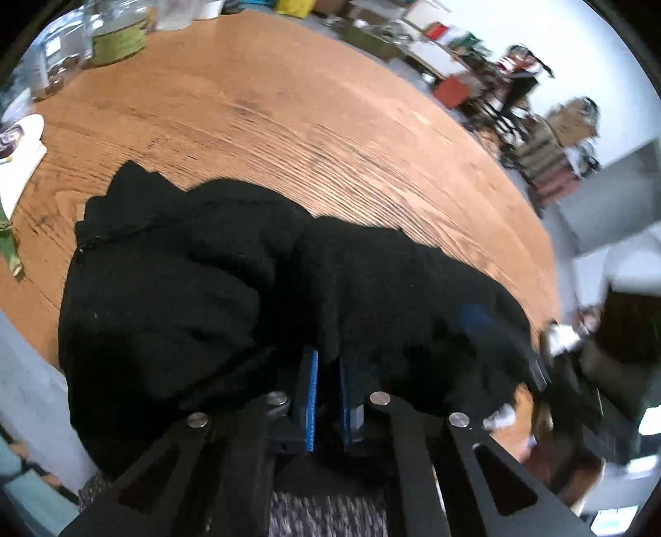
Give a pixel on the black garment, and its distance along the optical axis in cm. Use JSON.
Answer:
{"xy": [198, 289], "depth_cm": 17.0}

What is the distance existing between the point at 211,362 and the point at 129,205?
15.5cm

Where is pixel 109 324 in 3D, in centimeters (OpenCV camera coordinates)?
(-16.2, 3.0, 13.7)

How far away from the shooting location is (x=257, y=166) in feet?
0.722

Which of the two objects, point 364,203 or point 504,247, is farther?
point 504,247

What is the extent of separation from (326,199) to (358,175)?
0.059 metres

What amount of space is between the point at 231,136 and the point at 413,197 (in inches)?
8.97

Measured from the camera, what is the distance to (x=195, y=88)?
0.209 meters

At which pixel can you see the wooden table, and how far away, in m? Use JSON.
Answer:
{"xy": [288, 115], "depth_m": 0.254}

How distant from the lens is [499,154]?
1.682 meters

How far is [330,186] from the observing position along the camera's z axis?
0.249 metres

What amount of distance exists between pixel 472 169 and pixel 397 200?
278mm

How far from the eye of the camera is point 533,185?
196.0 cm

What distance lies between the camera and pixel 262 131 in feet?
0.763

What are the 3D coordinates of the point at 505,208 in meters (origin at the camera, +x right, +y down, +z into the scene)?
(0.381, -0.162, 0.439)

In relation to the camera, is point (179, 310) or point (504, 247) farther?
point (504, 247)

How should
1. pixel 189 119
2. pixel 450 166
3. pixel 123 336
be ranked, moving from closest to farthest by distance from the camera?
pixel 123 336, pixel 189 119, pixel 450 166

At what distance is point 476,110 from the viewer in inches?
58.19

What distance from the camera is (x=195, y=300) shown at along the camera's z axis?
0.168 m
